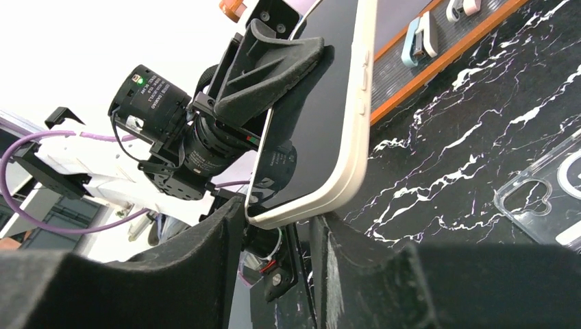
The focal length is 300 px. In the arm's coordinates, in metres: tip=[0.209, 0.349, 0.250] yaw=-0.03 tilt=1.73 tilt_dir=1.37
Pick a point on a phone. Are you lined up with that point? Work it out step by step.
Phone: pixel (311, 159)
Going straight down, the gripper lands at: (275, 202)
Offset right in the image: about 0.036 m
Offset up in the image: about -0.013 m, after correcting for the viewing angle (in raw pixels, the point is above the landing spot)
Image right, in the arm's axes = (cos(yaw), sin(yaw)) = (cos(-0.03), sin(-0.03)) = (1.000, -0.030)
Image up, in the arm's axes = (-sin(yaw), cos(yaw)) = (0.030, 1.000)
Move = offset right * image right + offset up * image up = 0.036 * (1.000, -0.030) + (-0.013) * (0.030, 1.000) = (0.036, -0.014) m
Goal = tip + move = (0.209, 0.349) + (0.036, -0.014) = (0.245, 0.335) m
Distance to move = sqrt(0.036^2 + (-0.014)^2) = 0.039 m
Lined up (within 0.02 m)? 0.039 >= 0.02, so no
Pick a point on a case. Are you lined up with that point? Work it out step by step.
Case: pixel (551, 225)
Going straight down, the gripper lands at: (275, 202)
Offset right in the image: about 0.098 m
Offset up in the image: about 0.059 m, after correcting for the viewing angle (in raw pixels, the point is below the landing spot)
Image right, in the arm's axes = (cos(yaw), sin(yaw)) = (cos(-0.03), sin(-0.03)) = (1.000, -0.030)
Image up, in the arm's axes = (-sin(yaw), cos(yaw)) = (0.030, 1.000)
Move = offset right * image right + offset up * image up = 0.098 * (1.000, -0.030) + 0.059 * (0.030, 1.000) = (0.100, 0.056) m
Goal = tip + move = (0.209, 0.349) + (0.100, 0.056) = (0.309, 0.405) m
Distance to move = sqrt(0.100^2 + 0.056^2) = 0.115 m
Lined up (within 0.02 m)? 0.115 >= 0.02, so no
